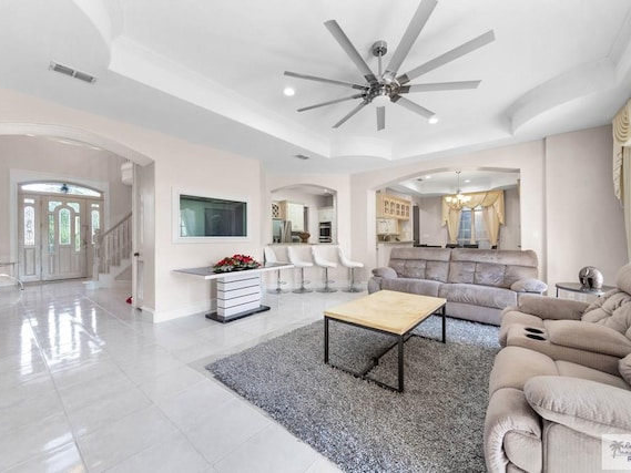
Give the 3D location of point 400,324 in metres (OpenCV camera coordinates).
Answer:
(0.68, 0.68, 2.01)

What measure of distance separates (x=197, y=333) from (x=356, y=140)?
3.86m

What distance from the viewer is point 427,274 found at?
420cm

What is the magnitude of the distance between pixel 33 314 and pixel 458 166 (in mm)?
7113

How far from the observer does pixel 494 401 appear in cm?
107

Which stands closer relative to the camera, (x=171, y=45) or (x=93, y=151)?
(x=171, y=45)

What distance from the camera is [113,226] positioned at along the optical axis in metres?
6.74

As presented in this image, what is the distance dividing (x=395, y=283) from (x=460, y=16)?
10.6 ft

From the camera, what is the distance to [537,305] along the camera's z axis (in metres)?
2.20

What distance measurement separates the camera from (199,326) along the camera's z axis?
3495 mm

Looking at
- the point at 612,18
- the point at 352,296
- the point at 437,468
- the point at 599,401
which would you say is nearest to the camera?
the point at 599,401

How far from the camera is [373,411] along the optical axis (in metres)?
1.68

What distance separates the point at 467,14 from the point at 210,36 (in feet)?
6.88

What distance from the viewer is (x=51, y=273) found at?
691cm

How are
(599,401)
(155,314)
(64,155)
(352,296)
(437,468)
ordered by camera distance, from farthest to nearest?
(64,155), (352,296), (155,314), (437,468), (599,401)

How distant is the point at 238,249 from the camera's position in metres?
4.69

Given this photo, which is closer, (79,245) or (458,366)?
(458,366)

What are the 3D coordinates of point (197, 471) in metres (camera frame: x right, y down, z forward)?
(-0.58, 1.17, 1.34)

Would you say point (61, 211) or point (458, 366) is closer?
point (458, 366)

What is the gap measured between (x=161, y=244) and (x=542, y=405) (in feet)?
13.6

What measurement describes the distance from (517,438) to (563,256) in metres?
3.90

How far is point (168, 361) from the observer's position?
98.8 inches

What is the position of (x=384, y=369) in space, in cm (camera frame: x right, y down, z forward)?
(60, 114, 222)
